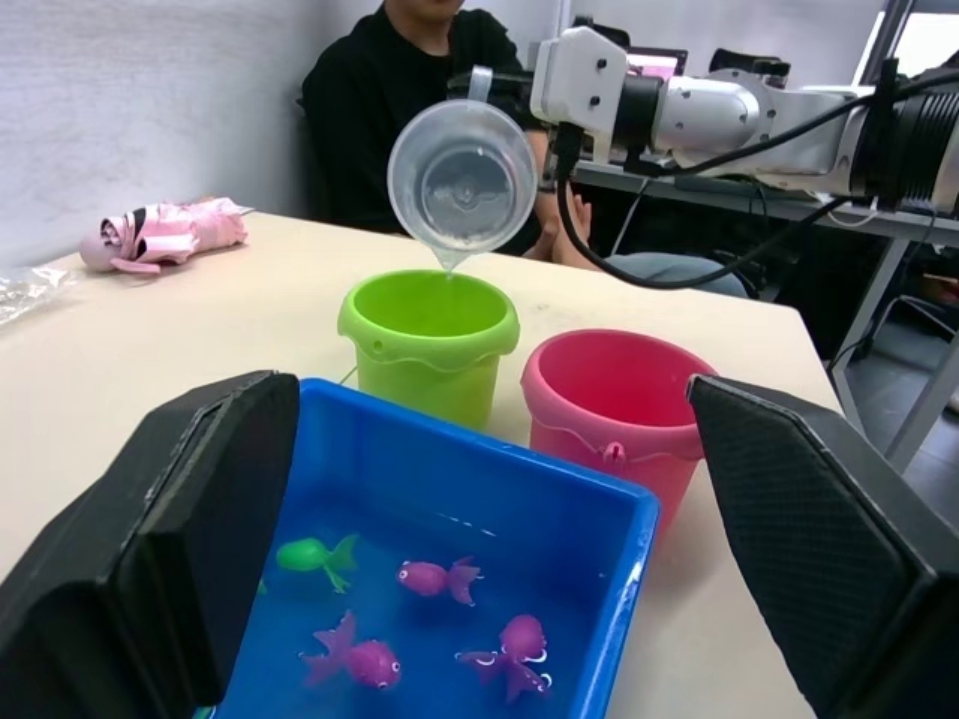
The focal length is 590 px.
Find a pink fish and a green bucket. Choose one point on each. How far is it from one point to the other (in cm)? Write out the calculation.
Pink fish: at (370, 662), depth ≈ 23.9 cm
Green bucket: at (441, 370), depth ≈ 34.1 cm
Difference across the image ≈ 12.0 cm
Depth difference = 34.1 − 23.9 = 10.2 cm
Total distance = √(difference across the image² + depth difference²) = √(12.0² + 10.2²) = 15.7 cm
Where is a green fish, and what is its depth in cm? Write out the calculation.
Pixel: (304, 554)
Opposite edges: (277, 563), (354, 563)
Span in the image = 354 − 277 = 77 px
True span ≈ 3.6 cm
Depth = focal length × true span / span in the image = 590 × 3.6 / 77 = 27.6 cm
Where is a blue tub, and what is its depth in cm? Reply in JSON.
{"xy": [435, 510], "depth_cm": 30.0}
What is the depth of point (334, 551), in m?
0.30
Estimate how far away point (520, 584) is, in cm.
28.5
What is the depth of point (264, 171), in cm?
91.4
